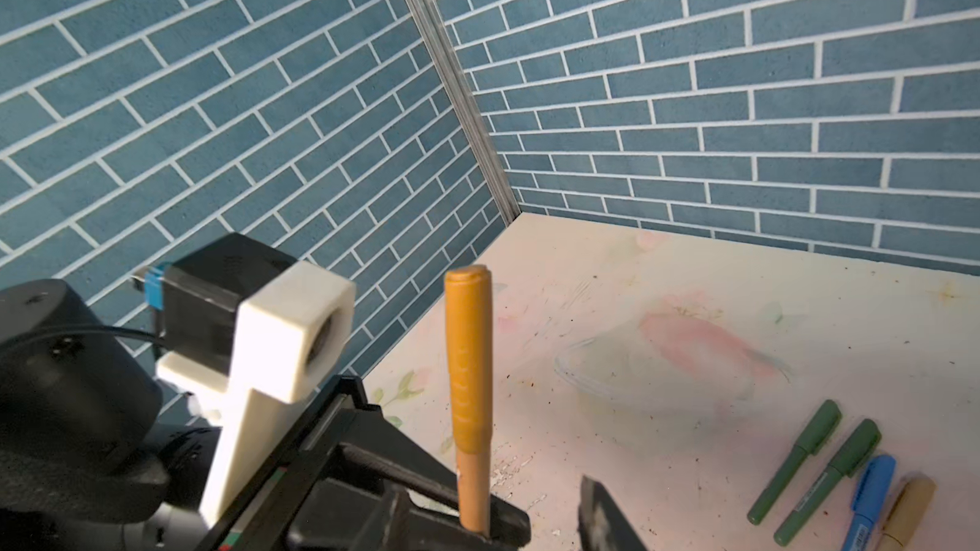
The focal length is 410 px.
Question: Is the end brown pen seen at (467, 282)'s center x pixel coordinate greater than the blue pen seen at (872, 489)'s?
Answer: No.

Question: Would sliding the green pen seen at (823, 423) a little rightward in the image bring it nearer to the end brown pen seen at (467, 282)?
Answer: No.

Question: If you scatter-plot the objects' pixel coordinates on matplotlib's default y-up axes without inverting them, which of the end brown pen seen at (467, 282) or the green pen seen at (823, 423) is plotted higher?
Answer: The green pen.

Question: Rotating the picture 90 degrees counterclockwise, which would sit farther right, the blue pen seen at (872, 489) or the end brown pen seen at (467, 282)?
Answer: The blue pen.

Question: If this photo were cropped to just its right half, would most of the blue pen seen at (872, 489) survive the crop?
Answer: Yes.

